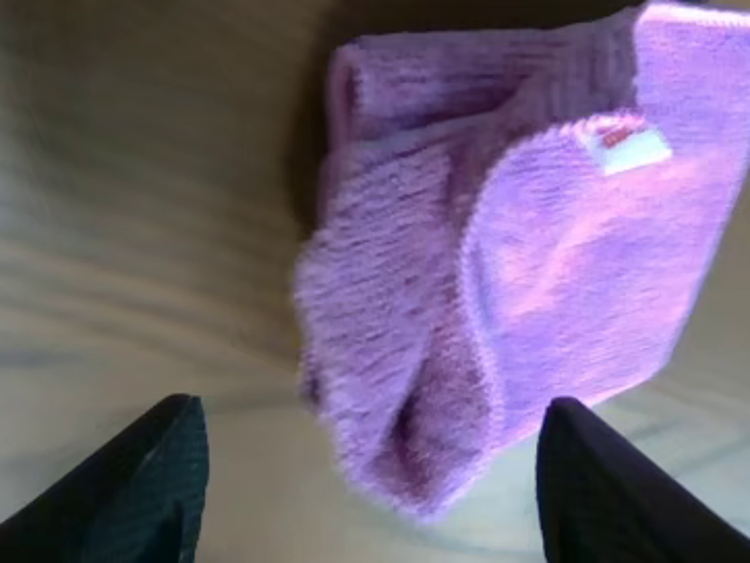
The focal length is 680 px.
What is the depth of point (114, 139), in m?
0.147
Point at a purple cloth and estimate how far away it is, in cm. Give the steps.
Position in the image: (500, 270)
Opposite edges: (484, 466), (555, 29)
Span in pixels = sqrt((555 - 484)^2 + (466 - 29)^2) = 443 px
Actual span ≈ 11.1 cm
Depth = focal length * actual span / span in pixels = 680 * 11.1 / 443 = 17.0 cm
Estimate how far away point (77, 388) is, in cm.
16.4
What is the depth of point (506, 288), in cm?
17.1
